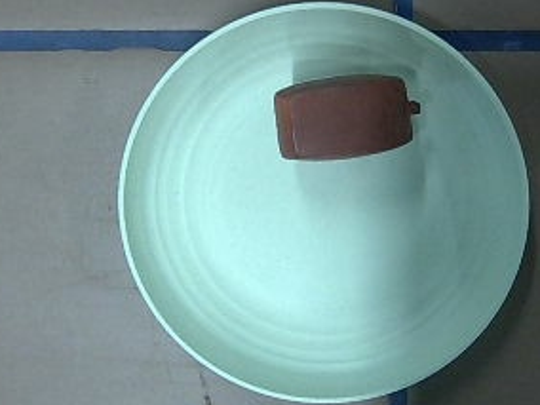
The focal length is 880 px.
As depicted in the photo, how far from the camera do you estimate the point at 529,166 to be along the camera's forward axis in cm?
43.9

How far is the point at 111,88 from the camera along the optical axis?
0.45 m

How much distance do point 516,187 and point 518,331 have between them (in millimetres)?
85

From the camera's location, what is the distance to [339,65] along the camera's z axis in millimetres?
432

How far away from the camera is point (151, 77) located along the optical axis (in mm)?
447

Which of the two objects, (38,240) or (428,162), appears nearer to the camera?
(428,162)

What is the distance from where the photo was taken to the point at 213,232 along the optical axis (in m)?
0.46

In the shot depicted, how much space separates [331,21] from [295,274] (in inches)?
5.15

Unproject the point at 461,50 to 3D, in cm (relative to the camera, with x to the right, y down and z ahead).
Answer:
(9.4, -7.5, 43.0)

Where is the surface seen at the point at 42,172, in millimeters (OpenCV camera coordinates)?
(-117, -16, 463)

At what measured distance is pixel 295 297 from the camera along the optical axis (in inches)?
18.10

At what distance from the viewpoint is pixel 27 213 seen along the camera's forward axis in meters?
0.47

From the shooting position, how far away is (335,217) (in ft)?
1.47

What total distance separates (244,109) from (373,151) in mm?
77

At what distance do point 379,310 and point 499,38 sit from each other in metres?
0.15

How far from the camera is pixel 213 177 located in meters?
0.45

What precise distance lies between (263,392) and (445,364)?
0.303ft

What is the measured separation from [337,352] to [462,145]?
12.5cm

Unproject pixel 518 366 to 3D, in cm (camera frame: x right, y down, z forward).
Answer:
(13.1, 8.7, 46.2)
